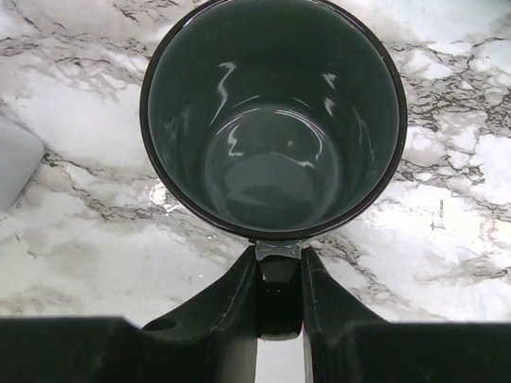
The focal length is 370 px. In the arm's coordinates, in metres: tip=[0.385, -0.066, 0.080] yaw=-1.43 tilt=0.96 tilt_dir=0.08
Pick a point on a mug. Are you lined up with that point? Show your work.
Mug: pixel (272, 101)
Where the gripper would land if lowered vertically: (281, 256)
Offset right in the picture ≈ -0.003 m
Offset up in the picture ≈ 0.070 m
Picture right, in the arm's axes = (cos(yaw), sin(yaw)) = (cos(-1.43), sin(-1.43)) = (0.140, -0.990)
Picture up, in the arm's axes = (-sin(yaw), cos(yaw)) = (0.990, 0.140)
Move = offset right · picture right + offset up · picture up = -0.003 · (0.140, -0.990) + 0.070 · (0.990, 0.140) = (0.069, 0.013) m
Target = tip + move = (0.385, -0.066) + (0.069, 0.013) = (0.454, -0.053) m
Distance to move = √(0.069² + 0.013²) = 0.070 m
Lined up (within 0.02 m)? 0.070 ≥ 0.02, so no
